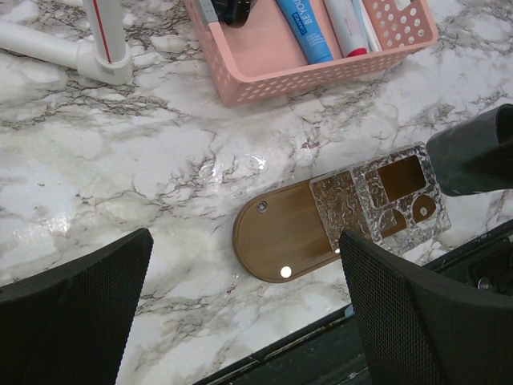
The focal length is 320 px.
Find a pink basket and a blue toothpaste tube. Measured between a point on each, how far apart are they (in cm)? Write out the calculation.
Pink basket: at (255, 60), depth ≈ 39.6 cm
Blue toothpaste tube: at (310, 40), depth ≈ 40.0 cm
Offset in the image plane ≈ 7.6 cm
Depth offset = 40.0 − 39.6 = 0.4 cm
Straight-line distance = √(offset in the image plane² + depth offset²) = √(7.6² + 0.4²) = 7.6 cm
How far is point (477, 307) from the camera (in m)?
0.057
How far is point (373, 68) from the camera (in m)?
0.431
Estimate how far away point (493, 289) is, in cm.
47.5
